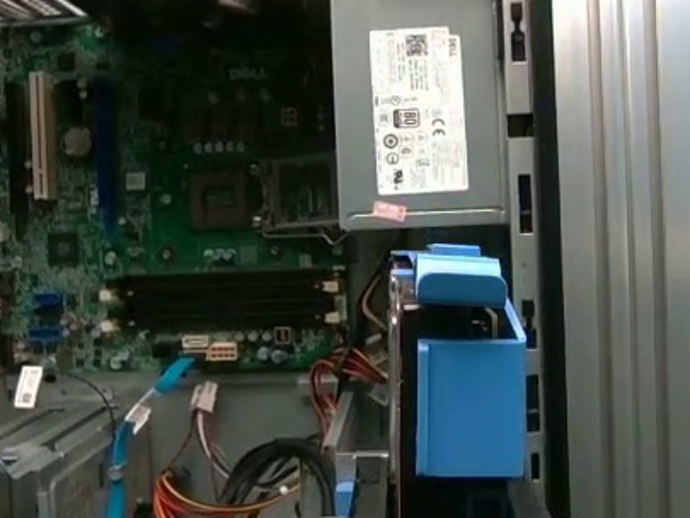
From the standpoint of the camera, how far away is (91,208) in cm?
47.4

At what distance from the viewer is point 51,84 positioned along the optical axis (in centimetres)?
46.7

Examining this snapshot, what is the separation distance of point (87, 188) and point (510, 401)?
41.5 cm

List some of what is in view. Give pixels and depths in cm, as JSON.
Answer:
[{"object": "disk", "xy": [464, 394], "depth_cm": 12.1}]

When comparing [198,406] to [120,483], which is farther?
[198,406]

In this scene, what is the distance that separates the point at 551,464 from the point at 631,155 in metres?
0.250

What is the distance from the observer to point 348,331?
0.459 metres

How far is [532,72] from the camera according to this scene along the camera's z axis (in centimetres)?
29.7

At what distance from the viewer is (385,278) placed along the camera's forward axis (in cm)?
45.0

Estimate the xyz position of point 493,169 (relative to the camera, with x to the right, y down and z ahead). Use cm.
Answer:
(7.0, -4.2, 31.0)

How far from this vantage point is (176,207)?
468 mm

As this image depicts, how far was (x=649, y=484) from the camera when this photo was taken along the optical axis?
1.539 ft

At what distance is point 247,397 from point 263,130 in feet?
0.612

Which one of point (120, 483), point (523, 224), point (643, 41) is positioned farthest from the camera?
point (643, 41)

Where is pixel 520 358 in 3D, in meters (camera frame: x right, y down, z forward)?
(0.032, 0.018, 0.120)

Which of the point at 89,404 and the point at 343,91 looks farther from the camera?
the point at 89,404

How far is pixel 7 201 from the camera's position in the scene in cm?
48.0

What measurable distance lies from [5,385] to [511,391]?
461 mm
